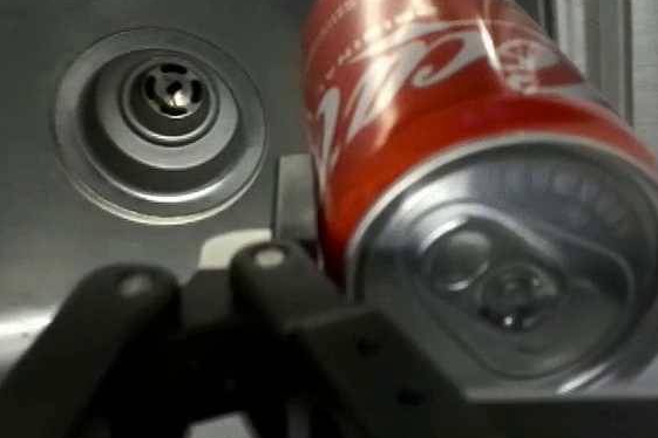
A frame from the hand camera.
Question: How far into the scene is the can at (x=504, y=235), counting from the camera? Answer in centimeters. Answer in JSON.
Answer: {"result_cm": 13.3}

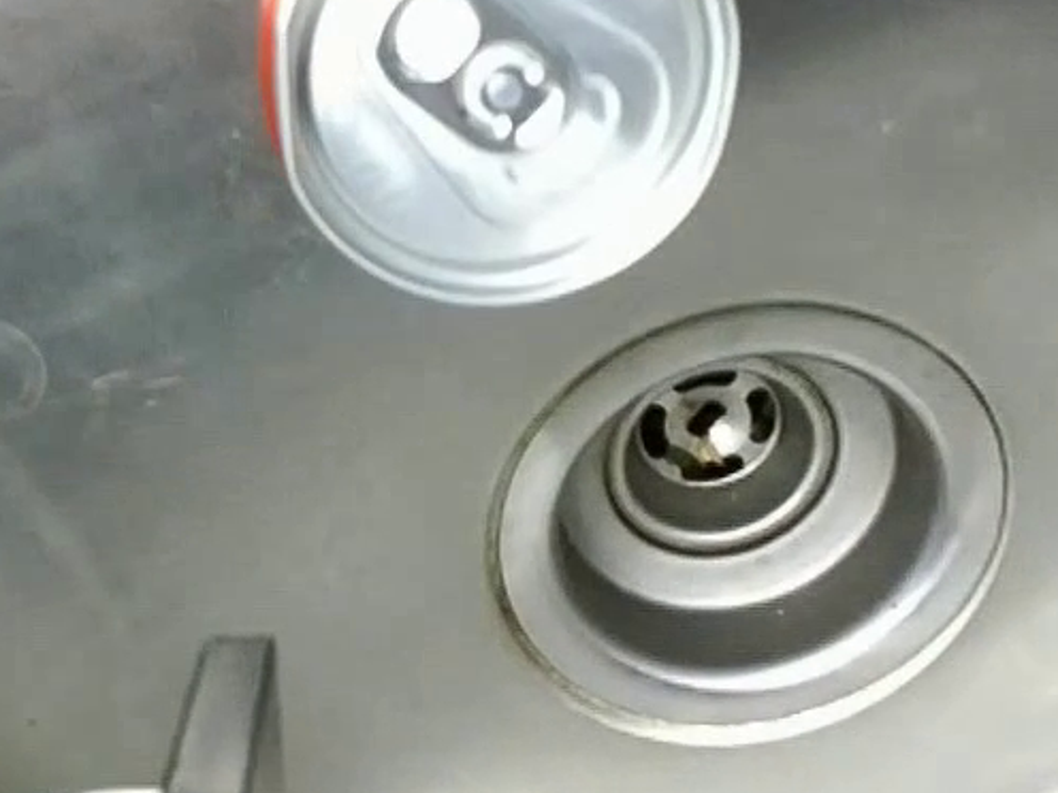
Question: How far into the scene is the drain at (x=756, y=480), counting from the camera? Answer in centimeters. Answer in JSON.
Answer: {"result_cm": 33.0}

